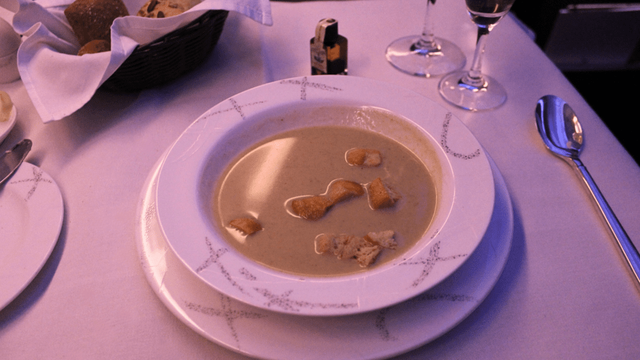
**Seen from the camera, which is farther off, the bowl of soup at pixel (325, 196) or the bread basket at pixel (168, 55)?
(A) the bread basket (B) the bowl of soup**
A

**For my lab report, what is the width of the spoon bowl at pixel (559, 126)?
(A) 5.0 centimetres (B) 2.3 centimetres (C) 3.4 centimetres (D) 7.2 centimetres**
C

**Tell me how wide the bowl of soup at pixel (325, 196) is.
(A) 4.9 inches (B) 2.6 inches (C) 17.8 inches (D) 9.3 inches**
D

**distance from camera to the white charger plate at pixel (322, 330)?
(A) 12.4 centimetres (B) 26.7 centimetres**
B

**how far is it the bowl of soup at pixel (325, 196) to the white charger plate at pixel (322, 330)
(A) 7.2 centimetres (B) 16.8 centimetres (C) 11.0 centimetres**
C

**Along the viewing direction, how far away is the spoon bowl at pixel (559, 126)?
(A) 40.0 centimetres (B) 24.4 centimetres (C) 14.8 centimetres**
A

